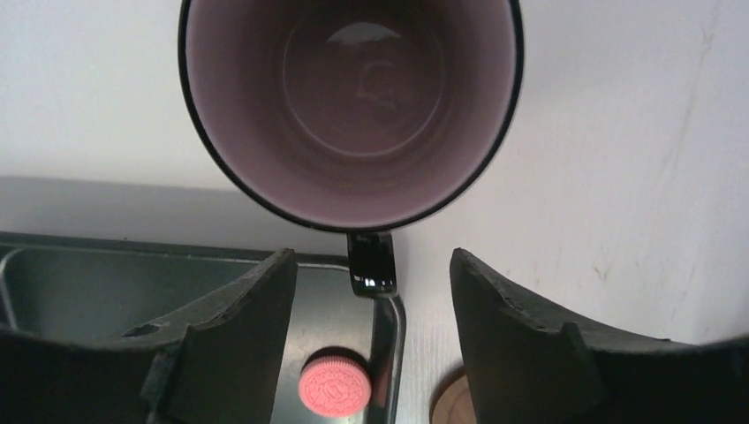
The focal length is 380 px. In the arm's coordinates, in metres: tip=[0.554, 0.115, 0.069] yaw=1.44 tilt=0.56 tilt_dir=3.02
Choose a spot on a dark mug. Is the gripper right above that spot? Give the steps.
Dark mug: pixel (351, 93)
Where the gripper would land: (374, 213)
Offset right in the picture ≈ -0.010 m
Offset up in the picture ≈ 0.060 m
Picture right, in the arm's axes = (cos(yaw), sin(yaw)) = (cos(1.44), sin(1.44)) = (0.130, 0.991)
Picture up, in the arm's axes = (-sin(yaw), cos(yaw)) = (-0.991, 0.130)
Move = offset right × picture right + offset up × picture up = -0.010 × (0.130, 0.991) + 0.060 × (-0.991, 0.130) = (-0.061, -0.002) m
Goal = tip + move = (0.554, 0.115) + (-0.061, -0.002) = (0.493, 0.113) m
Distance to move = √((-0.061)² + (-0.002)²) = 0.061 m
Lined up (within 0.02 m)? 0.061 ≥ 0.02, so no
